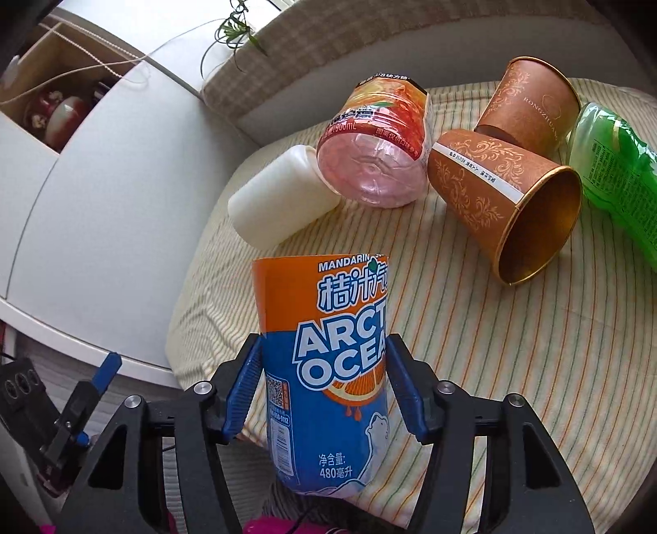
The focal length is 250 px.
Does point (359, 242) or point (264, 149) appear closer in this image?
point (359, 242)

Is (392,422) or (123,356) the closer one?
(392,422)

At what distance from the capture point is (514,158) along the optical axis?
0.246 ft

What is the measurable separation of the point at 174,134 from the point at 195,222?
0.22 meters

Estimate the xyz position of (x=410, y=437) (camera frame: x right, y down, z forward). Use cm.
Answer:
(4.9, 9.3, 11.4)

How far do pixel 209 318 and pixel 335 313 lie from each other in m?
0.26

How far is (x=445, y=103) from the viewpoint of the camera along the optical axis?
0.20 m

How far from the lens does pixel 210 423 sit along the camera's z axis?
6.1 cm

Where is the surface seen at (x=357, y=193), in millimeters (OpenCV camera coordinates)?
(26, -62, 190)

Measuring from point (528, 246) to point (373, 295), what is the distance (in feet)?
0.33

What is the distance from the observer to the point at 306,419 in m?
0.09

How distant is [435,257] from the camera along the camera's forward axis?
0.15m

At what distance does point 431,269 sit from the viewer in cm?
15.2

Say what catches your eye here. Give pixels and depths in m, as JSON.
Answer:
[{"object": "striped cloth", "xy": [472, 349], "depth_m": 0.116}, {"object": "arctic ocean cup", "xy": [329, 370], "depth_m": 0.086}]

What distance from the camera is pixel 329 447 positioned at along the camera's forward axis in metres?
0.08

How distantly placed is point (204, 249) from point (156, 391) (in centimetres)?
41.0

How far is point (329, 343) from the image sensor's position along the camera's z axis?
8.7 centimetres

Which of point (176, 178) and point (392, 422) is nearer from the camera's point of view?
point (392, 422)
